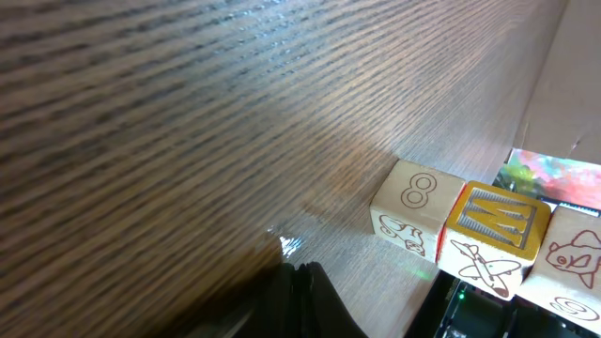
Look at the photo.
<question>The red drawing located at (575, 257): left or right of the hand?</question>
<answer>right</answer>
